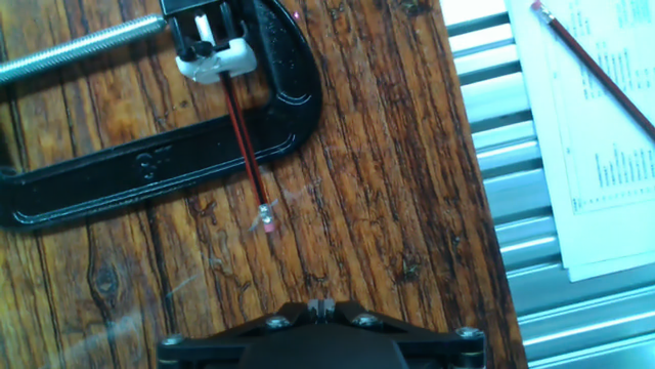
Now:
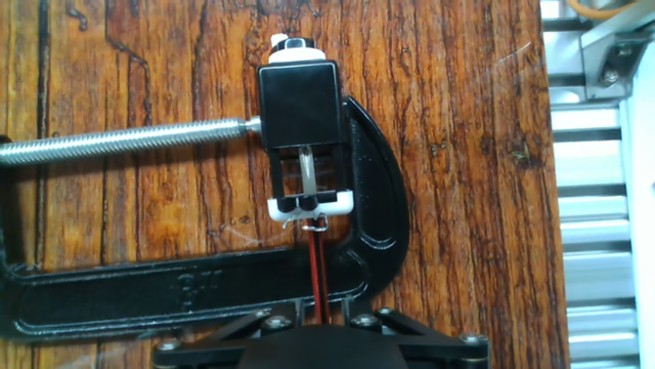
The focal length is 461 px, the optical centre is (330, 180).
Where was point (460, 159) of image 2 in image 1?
[357, 18]
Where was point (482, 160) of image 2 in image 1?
[377, 15]
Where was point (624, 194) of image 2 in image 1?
[507, 21]
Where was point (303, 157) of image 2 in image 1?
[198, 19]
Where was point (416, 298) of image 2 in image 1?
[340, 144]
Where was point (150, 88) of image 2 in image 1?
[84, 7]
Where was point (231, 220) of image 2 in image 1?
[173, 107]
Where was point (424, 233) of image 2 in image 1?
[337, 88]
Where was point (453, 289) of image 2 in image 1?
[370, 130]
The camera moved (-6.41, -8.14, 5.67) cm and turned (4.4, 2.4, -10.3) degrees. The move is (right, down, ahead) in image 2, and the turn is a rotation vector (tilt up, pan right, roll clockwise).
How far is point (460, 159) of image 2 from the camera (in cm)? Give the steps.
Same point in image 1: (357, 18)
Lens distortion: small
With the camera's turn undone = (357, 18) rotated by (-4.4, -2.4, 10.3) degrees = (362, 62)
Disparity in x = 362 - 460 = -98 px
Pixels from centre = 362 - 330 = 32 px
Depth = (focal length * move right - pixels from centre * move ahead) / disparity = (461 * (-6.41) - 32 * 5.67) / (-98) = (-2955.01 - 181.44) / (-98) = -3136.45 / (-98) = 32.0 cm
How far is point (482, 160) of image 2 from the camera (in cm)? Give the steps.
Same point in image 1: (377, 15)
Lens distortion: small
With the camera's turn undone = (377, 15) rotated by (-4.4, -2.4, 10.3) degrees = (382, 63)
Disparity in x = 382 - 482 = -100 px
Pixels from centre = 382 - 330 = 52 px
Depth = (focal length * move right - pixels from centre * move ahead) / disparity = (461 * (-6.41) - 52 * 5.67) / (-100) = (-2955.01 - 294.84) / (-100) = -3249.85 / (-100) = 32.5 cm
